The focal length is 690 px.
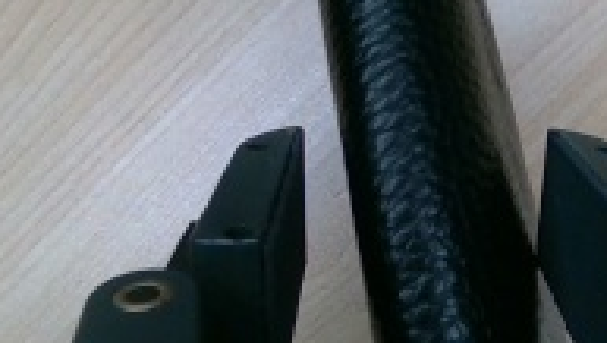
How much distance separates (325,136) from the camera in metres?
0.19

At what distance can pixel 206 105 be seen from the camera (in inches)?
7.77

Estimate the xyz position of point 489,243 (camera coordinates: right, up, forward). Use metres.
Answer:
(0.023, -0.009, 0.084)

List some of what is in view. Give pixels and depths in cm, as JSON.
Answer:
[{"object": "black case", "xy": [400, 83], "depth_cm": 8.9}]

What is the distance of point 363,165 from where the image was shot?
8.9 cm

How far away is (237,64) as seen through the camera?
7.78 inches

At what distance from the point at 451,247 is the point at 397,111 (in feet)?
0.06

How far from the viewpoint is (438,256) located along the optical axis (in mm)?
82

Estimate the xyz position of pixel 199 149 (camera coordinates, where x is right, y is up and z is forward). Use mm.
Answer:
(-29, 6, 195)

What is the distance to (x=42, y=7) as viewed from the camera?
22.0 cm

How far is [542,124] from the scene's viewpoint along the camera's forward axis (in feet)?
0.56

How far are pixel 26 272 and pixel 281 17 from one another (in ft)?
0.34

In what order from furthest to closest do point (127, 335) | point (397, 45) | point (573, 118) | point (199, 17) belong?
point (199, 17) > point (573, 118) > point (397, 45) > point (127, 335)

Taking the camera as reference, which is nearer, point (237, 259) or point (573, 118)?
point (237, 259)

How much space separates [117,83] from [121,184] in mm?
31

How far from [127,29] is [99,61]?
1.3 cm

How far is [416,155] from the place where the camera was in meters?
0.09

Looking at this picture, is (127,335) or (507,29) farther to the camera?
(507,29)
